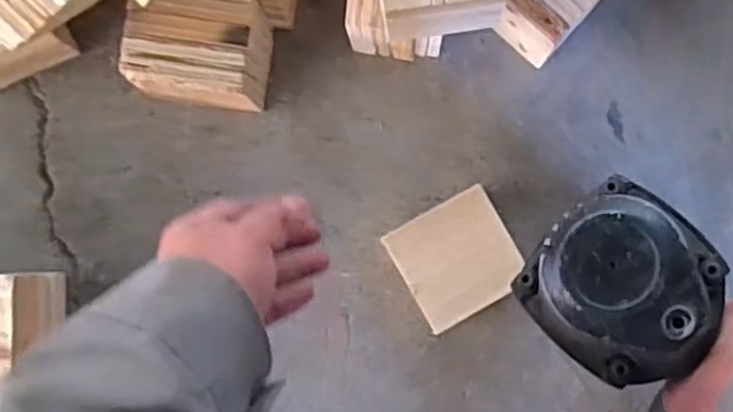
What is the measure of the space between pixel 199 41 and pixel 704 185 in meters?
0.469

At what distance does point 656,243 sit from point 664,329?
0.155 feet

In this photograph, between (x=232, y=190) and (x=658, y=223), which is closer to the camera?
(x=658, y=223)

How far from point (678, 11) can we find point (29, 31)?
1.822 feet

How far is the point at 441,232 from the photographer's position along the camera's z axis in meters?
0.598

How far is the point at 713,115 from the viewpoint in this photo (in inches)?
26.23

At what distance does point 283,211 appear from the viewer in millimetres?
463

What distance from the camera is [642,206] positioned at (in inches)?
15.50

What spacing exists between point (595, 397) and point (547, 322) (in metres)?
0.263

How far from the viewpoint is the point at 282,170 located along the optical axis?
0.701 m

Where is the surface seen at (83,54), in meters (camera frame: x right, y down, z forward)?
(-0.245, -0.135, 0.725)

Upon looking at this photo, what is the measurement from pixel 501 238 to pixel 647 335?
0.766 ft

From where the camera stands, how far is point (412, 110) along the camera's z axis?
0.699m

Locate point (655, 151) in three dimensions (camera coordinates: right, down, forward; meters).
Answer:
(0.280, -0.054, 0.679)

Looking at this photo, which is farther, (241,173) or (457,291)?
(241,173)

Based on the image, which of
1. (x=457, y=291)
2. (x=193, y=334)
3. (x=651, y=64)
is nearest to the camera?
(x=193, y=334)

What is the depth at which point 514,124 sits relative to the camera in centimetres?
68.9

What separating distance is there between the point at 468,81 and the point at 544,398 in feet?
1.009

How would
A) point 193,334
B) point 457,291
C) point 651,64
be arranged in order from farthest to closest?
point 651,64, point 457,291, point 193,334

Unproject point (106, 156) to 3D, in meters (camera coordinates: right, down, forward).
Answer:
(-0.225, -0.043, 0.719)

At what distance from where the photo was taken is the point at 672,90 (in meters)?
0.673

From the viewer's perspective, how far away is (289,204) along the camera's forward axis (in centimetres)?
47.4
